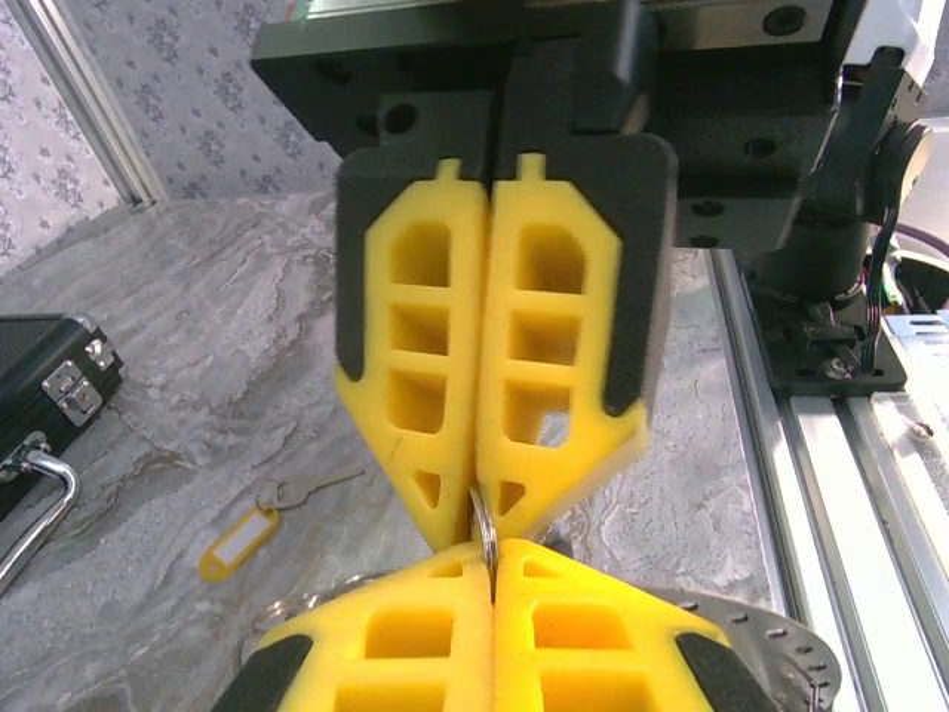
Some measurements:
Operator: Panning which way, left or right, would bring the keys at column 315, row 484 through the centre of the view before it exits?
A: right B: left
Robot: B
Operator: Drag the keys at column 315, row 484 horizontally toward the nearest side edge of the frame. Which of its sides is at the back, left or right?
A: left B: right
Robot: B
